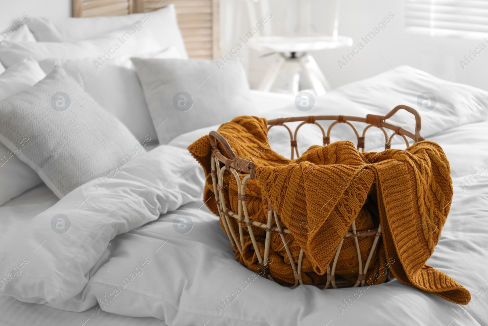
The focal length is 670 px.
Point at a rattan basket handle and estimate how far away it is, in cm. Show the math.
Position in the image: (231, 155)
Opposite edges: (209, 135), (255, 177)
Size in pixels = √((255 − 209)² + (177 − 135)²) = 62 px
Actual size ≈ 11.8 cm
Depth = focal length × actual size ÷ size in pixels = 670 × 11.8 ÷ 62 = 127.5 cm
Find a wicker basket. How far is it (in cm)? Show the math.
Position in the image: (268, 227)
Opposite edges: (224, 227), (419, 127)
Size in pixels = √((419 − 224)² + (227 − 127)²) = 219 px
Actual size ≈ 42.4 cm
Depth = focal length × actual size ÷ size in pixels = 670 × 42.4 ÷ 219 = 129.7 cm
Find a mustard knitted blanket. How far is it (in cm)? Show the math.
Position in the image: (339, 203)
Opposite edges: (188, 149), (440, 233)
Size in pixels = √((440 − 188)² + (233 − 149)²) = 266 px
Actual size ≈ 48.5 cm
Depth = focal length × actual size ÷ size in pixels = 670 × 48.5 ÷ 266 = 122.2 cm
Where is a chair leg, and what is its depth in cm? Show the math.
Position in the image: (314, 74)
Opposite edges: (303, 56), (324, 93)
Size in pixels = √((324 − 303)² + (93 − 56)²) = 43 px
Actual size ≈ 24.9 cm
Depth = focal length × actual size ÷ size in pixels = 670 × 24.9 ÷ 43 = 388.0 cm
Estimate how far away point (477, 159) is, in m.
1.840
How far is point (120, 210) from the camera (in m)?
1.445
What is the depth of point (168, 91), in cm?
218.3
